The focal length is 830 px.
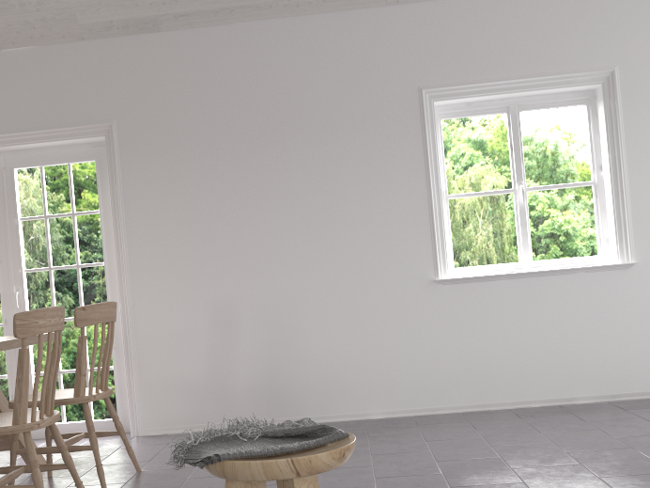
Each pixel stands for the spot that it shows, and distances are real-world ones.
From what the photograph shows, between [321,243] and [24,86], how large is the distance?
7.36 ft

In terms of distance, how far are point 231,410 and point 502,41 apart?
293cm

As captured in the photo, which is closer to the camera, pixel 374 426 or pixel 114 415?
pixel 114 415

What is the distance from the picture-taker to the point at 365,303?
5.39 metres

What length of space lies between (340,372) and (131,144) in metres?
2.03

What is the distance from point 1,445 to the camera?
14.5 ft

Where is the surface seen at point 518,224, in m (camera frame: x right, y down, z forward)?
(1.27, -0.13, 5.59)

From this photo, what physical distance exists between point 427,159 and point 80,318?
254cm

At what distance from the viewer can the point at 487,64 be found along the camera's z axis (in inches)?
215

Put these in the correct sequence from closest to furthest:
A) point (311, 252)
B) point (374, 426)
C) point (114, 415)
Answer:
point (114, 415)
point (374, 426)
point (311, 252)

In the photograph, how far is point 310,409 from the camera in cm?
537

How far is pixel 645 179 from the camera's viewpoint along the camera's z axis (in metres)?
5.39

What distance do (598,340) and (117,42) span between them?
12.0 ft

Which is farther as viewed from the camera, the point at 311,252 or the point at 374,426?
the point at 311,252

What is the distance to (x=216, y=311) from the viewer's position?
17.8ft

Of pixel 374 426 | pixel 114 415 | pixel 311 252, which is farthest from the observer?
pixel 311 252

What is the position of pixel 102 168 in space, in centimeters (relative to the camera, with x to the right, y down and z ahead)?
(-152, -52, 567)

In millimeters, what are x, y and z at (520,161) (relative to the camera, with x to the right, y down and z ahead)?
(1279, -538, 5588)

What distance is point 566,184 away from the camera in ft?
18.3

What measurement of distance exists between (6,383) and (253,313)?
6.02 ft

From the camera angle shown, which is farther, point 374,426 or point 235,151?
point 235,151

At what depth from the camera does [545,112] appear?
5.64 metres

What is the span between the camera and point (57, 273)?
18.6 feet
